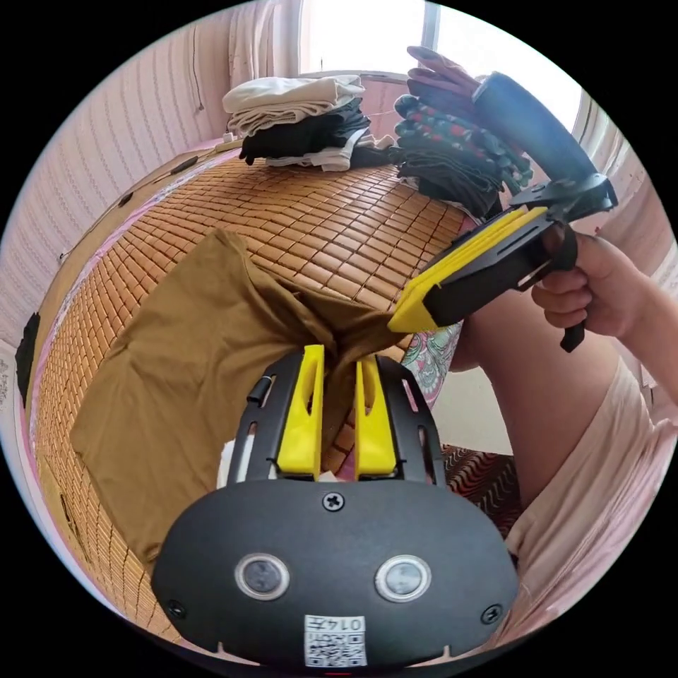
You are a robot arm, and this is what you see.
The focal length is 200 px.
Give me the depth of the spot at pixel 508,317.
~21.4 cm
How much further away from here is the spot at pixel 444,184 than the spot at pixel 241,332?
~10.9 cm
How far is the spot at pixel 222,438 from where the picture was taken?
~17.1 cm
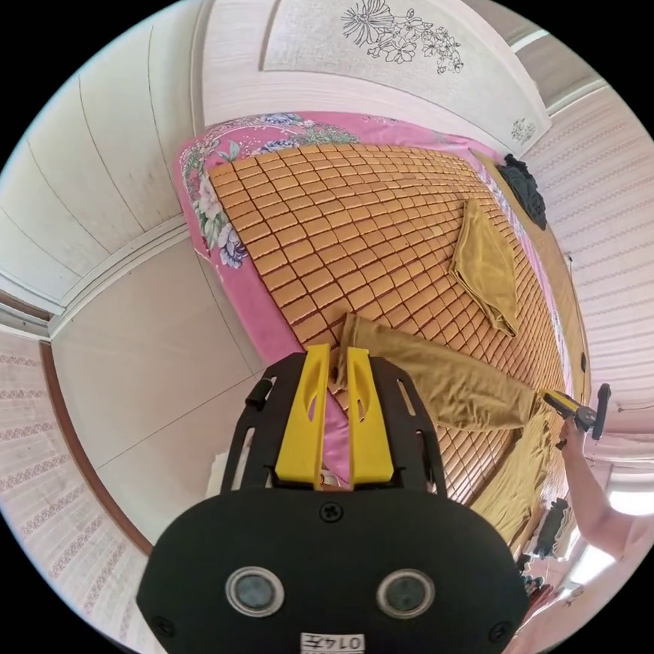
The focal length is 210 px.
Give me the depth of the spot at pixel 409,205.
~37.7 cm
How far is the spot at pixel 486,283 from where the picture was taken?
~39.4 cm
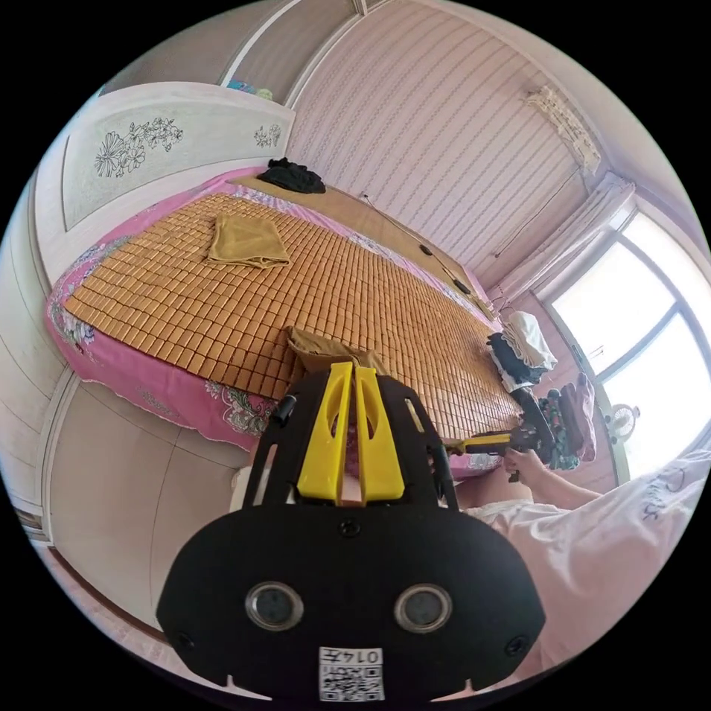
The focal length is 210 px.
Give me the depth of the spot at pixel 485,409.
~71.7 cm
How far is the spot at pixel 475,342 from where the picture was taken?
~101.6 cm
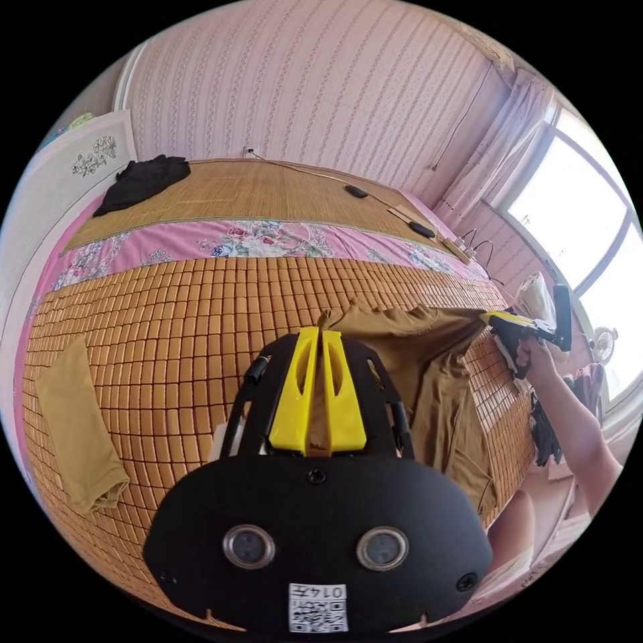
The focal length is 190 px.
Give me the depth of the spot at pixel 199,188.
~57.8 cm
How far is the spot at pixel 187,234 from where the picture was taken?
~41.9 cm
